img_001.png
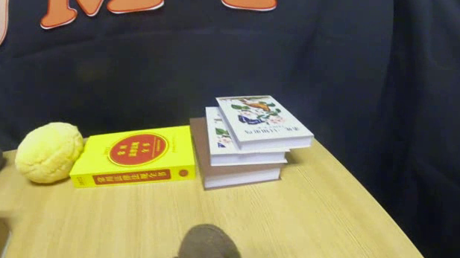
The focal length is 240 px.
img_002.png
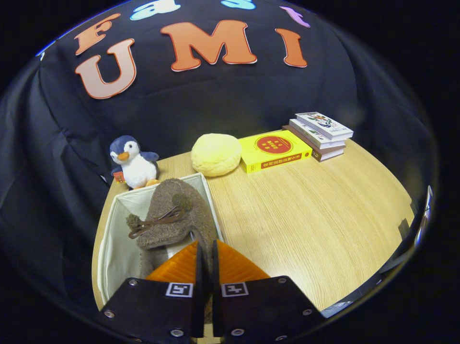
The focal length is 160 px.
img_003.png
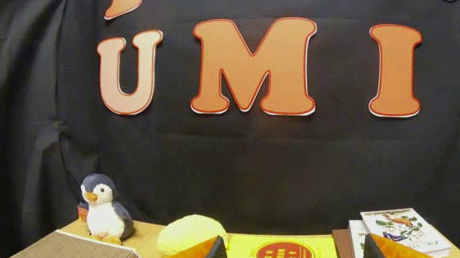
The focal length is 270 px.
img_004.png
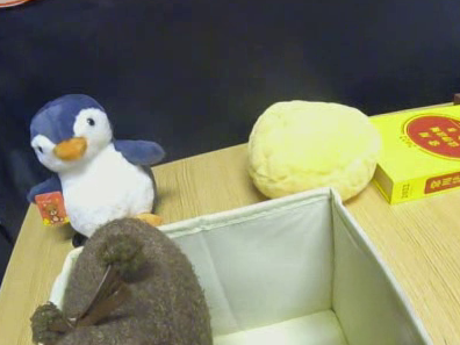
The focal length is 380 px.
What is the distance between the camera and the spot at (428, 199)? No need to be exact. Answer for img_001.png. 540 millimeters.
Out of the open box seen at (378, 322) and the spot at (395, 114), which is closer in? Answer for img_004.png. The open box seen at (378, 322).
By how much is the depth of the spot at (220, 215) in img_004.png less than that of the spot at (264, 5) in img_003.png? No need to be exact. 461 millimeters.
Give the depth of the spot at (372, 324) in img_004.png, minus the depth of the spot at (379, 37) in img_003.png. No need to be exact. -412 millimeters.
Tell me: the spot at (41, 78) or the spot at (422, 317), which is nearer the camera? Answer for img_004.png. The spot at (422, 317).
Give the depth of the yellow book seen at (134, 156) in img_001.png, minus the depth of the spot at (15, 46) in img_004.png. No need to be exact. -98 millimeters.
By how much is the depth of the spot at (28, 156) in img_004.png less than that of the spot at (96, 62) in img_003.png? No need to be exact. 191 millimeters.
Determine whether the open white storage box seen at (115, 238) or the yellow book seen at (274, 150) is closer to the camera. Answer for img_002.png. The open white storage box.
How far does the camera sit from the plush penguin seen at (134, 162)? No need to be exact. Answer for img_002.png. 444 millimeters.
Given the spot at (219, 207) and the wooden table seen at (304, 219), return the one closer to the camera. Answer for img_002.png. The wooden table seen at (304, 219).
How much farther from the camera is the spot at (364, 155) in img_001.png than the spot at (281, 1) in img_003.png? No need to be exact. 141 millimeters.
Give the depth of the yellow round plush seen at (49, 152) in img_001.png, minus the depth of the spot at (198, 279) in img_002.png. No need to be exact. 328 millimeters.
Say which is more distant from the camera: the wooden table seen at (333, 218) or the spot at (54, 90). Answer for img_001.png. The spot at (54, 90).
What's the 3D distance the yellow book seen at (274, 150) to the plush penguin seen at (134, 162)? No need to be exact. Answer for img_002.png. 477 millimeters.
